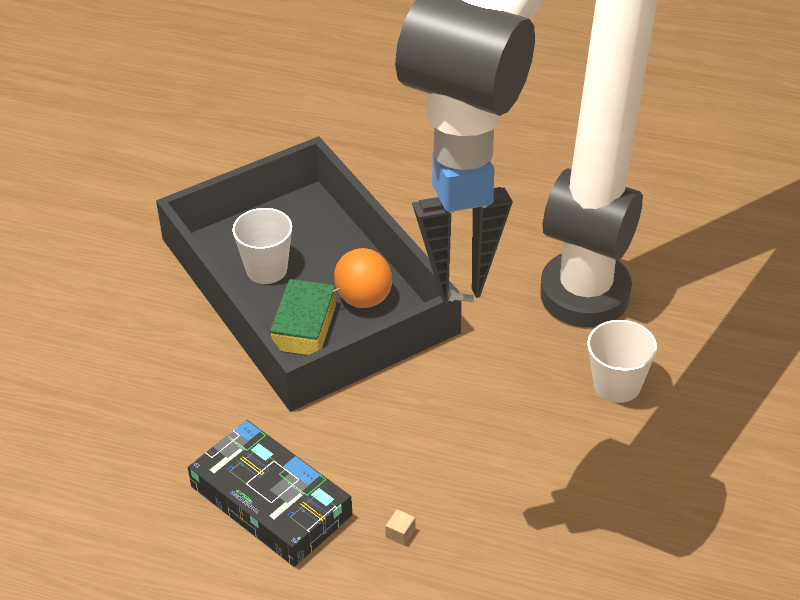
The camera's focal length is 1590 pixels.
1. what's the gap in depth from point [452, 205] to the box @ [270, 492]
33 cm
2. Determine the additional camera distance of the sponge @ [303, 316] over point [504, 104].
61 cm
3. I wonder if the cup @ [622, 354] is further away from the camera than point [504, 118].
no
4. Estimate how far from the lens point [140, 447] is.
199 cm
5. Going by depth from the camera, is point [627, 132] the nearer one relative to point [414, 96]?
yes
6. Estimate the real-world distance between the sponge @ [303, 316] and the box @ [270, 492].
29 cm
